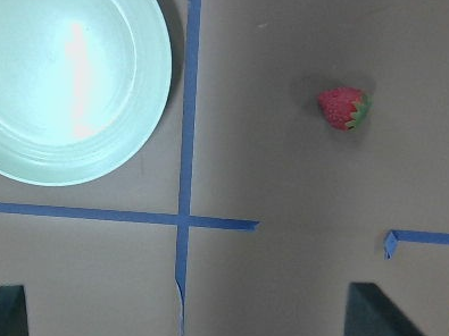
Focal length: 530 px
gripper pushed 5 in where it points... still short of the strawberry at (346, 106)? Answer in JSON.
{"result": true}
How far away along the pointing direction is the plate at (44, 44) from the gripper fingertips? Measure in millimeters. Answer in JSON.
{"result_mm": 271}
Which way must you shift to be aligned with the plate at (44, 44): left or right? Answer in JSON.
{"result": "left"}
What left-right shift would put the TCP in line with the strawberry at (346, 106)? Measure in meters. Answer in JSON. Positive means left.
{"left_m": -0.125}
